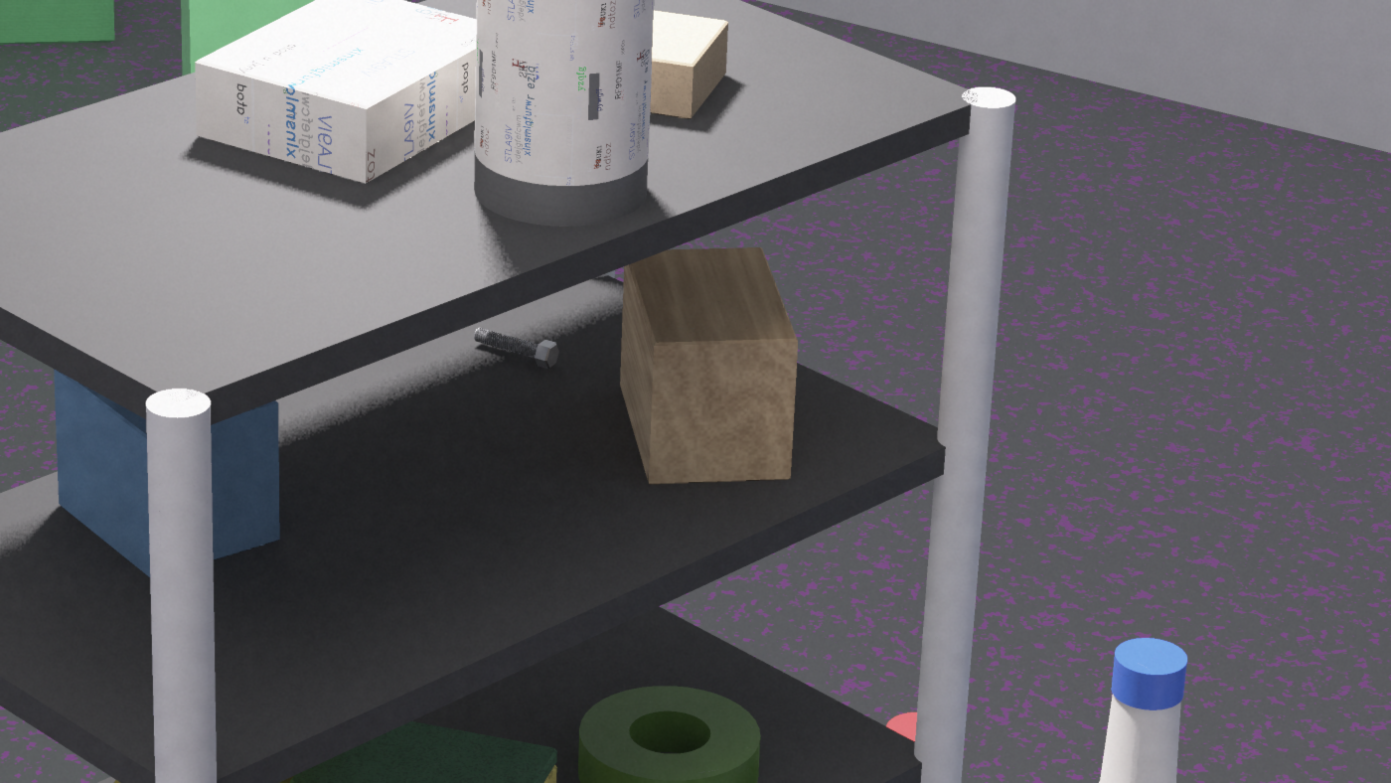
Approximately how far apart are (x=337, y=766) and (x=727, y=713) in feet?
0.528

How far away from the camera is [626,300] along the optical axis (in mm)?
1557

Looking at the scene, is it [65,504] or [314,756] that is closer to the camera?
[314,756]

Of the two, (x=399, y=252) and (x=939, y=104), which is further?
(x=939, y=104)

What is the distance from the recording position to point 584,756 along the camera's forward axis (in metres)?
1.578

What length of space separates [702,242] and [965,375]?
115.41 inches

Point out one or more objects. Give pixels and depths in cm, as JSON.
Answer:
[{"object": "box", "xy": [342, 85], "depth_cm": 140.1}]

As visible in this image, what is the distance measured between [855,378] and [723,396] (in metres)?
2.679

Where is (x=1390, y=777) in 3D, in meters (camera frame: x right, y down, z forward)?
(0.602, 0.334, 3.516)

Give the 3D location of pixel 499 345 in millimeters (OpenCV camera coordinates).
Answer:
(-77, -18, 1603)

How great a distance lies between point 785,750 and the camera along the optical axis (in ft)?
5.301

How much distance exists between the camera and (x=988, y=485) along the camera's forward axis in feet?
13.033

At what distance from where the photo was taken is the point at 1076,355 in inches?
166.98

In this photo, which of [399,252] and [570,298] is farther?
[570,298]

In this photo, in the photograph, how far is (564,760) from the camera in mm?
1603

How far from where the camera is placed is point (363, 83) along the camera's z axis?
1.403m

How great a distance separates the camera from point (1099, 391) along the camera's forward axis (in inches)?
164.10

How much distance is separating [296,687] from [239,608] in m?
0.057
